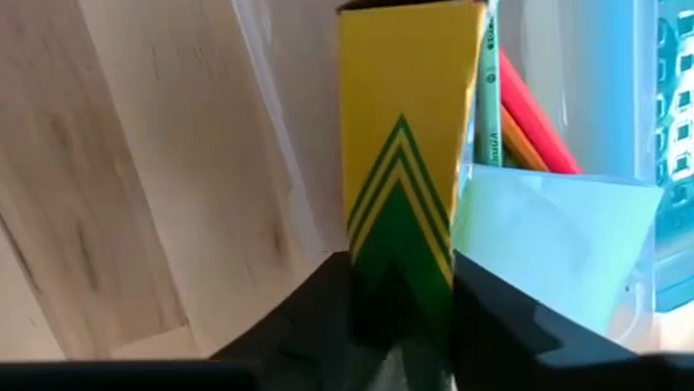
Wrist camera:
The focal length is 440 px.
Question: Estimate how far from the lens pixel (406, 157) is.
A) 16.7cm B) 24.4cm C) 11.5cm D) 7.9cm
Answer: D

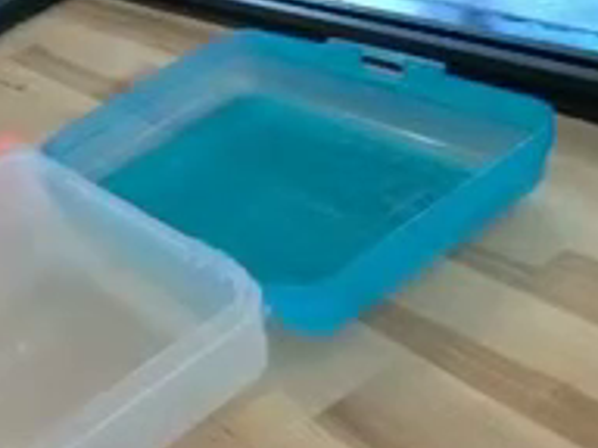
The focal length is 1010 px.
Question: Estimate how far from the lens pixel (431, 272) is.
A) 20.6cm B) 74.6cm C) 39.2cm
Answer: C

